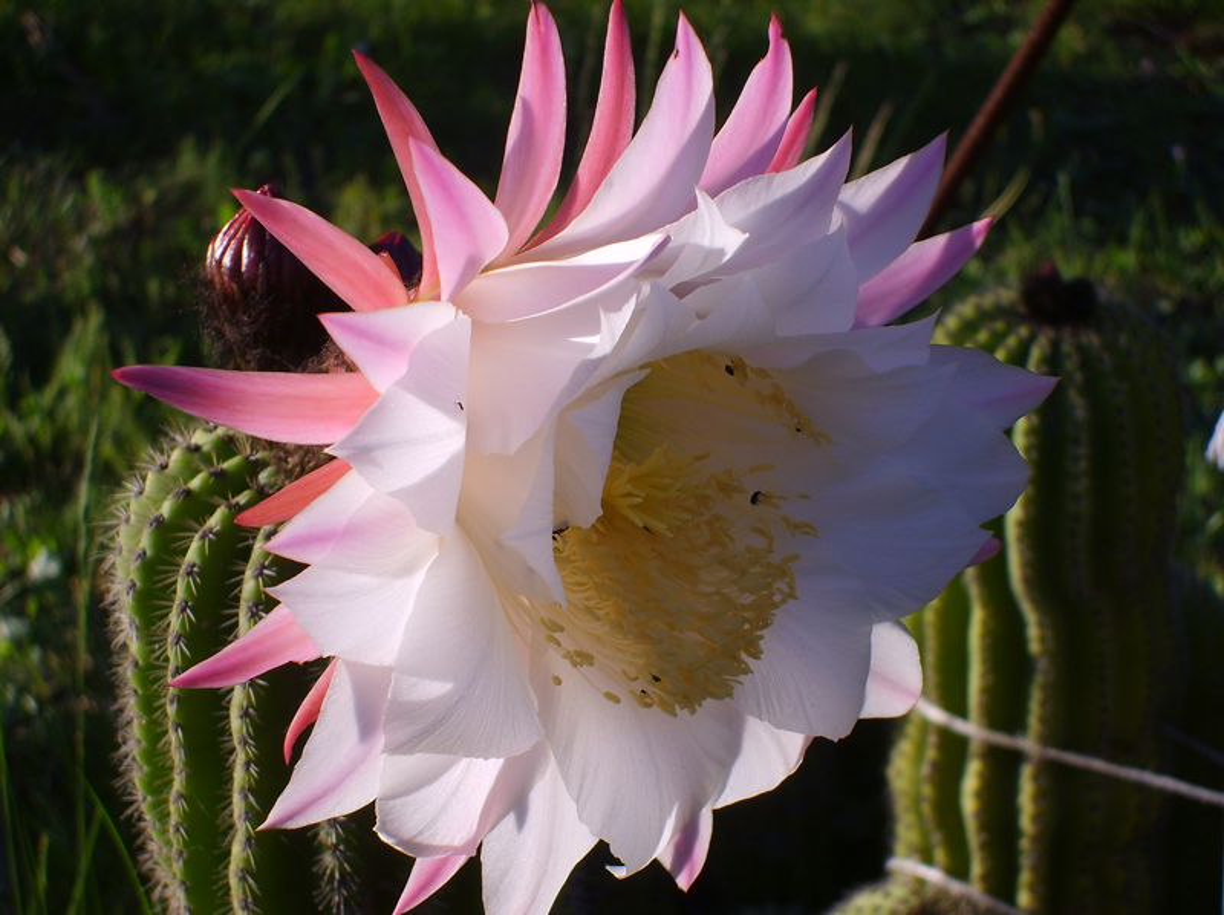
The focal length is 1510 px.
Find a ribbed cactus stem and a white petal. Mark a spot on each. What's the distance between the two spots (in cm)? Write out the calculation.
Ribbed cactus stem: pixel (146, 621), depth: about 31.8 cm
White petal: pixel (652, 158), depth: about 26.4 cm
Offset in the image plane: about 13.7 cm
Depth offset = 31.8 - 26.4 = 5.4 cm
Distance = sqrt(offset in the image plane^2 + depth offset^2) = sqrt(13.7^2 + 5.4^2) = 14.7 cm
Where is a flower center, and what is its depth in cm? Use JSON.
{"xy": [680, 543], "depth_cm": 30.4}
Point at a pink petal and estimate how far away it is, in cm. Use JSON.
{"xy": [259, 400], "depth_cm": 25.6}
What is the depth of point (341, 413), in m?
0.261
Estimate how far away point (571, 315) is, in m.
0.259
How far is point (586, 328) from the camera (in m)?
0.260
